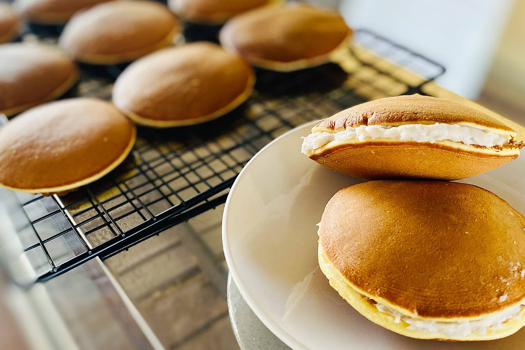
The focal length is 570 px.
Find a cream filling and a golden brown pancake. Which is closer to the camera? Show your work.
Cream filling: at (407, 135), depth ≈ 23.3 cm
Golden brown pancake: at (183, 85), depth ≈ 39.8 cm
Depths: 23.3 < 39.8
Answer: cream filling
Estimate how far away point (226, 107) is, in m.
0.403
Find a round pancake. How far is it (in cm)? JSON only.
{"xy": [411, 151], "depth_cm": 23.6}
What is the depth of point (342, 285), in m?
0.229
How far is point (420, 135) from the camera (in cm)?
23.2
